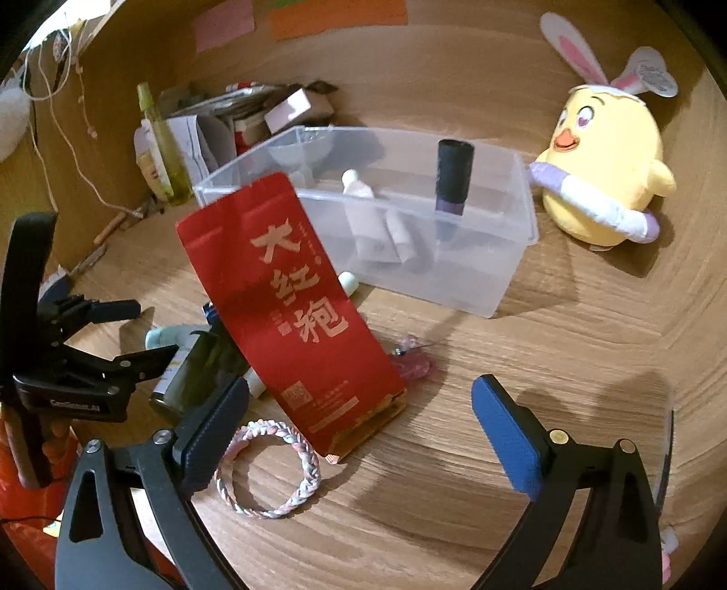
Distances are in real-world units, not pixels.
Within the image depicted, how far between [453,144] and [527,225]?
7.9cm

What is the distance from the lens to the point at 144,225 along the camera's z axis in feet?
1.121

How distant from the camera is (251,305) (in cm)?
11.0

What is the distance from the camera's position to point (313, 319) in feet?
0.396

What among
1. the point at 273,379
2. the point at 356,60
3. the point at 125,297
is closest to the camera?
the point at 273,379

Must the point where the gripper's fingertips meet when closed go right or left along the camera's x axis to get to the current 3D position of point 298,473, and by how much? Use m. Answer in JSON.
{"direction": "left", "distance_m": 0.033}

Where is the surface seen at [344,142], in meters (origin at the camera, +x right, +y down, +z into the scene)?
(-0.017, -0.179, 0.281)

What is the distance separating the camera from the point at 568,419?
0.410 feet

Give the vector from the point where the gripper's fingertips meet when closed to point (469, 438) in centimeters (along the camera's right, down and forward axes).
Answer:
(5.9, 3.8, 0.1)

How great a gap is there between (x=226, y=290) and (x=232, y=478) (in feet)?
0.346

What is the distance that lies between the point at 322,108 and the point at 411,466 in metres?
0.413

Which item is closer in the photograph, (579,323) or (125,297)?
(579,323)

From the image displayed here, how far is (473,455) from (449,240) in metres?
0.118

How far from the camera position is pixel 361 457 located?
0.428ft

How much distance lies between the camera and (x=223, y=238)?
0.335 ft

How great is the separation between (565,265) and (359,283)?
19.4cm

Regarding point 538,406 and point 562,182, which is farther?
point 562,182

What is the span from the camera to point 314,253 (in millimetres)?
119

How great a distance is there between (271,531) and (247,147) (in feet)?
1.393

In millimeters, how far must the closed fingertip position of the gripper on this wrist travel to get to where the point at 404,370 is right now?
38

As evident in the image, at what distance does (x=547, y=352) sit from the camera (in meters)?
0.158

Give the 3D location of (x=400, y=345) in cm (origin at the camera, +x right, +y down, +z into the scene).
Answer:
(2.7, 2.8, 17.5)

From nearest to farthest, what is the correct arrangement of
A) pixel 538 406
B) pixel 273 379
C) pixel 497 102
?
pixel 273 379 < pixel 538 406 < pixel 497 102

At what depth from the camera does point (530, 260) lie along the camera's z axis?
0.712 feet

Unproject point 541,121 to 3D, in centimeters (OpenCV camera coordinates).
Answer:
(23.6, -23.2, 24.8)

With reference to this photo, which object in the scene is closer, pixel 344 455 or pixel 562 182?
pixel 344 455

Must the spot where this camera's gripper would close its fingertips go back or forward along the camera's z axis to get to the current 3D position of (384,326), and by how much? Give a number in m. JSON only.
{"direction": "forward", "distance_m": 0.057}
